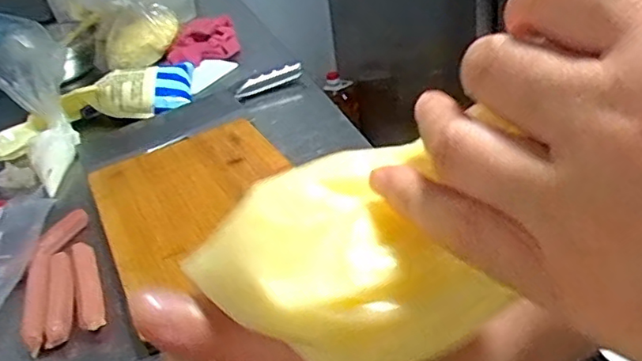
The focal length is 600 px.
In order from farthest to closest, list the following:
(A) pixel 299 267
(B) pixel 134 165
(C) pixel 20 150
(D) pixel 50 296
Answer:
1. (C) pixel 20 150
2. (B) pixel 134 165
3. (D) pixel 50 296
4. (A) pixel 299 267

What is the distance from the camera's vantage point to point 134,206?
611mm

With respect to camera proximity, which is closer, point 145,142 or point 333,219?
point 333,219

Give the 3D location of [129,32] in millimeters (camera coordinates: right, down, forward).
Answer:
(-342, -265, 1071)

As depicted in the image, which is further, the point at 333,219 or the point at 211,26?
the point at 211,26

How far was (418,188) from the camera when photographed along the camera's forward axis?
0.536ft

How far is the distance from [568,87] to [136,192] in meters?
0.561

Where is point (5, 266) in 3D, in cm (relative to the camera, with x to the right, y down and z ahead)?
(-26.4, 7.2, 50.1)

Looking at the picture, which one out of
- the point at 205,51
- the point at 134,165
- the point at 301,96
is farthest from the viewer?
the point at 205,51

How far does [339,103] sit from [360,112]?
0.376 feet

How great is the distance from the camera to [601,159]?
12.2 cm

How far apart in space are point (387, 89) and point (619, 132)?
2.395m

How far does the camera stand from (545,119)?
13.5 centimetres

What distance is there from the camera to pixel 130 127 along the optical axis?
0.814 meters

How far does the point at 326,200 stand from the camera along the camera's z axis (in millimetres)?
189

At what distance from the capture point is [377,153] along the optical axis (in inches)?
8.55

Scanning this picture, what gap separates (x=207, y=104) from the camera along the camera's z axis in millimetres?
830

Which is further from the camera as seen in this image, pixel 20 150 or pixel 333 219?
pixel 20 150

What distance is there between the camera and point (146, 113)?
0.830 metres

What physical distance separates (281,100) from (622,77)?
766mm

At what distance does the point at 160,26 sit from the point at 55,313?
0.686 meters

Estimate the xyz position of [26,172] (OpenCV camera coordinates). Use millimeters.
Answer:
(-352, -10, 718)

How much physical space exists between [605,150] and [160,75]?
80.6 centimetres
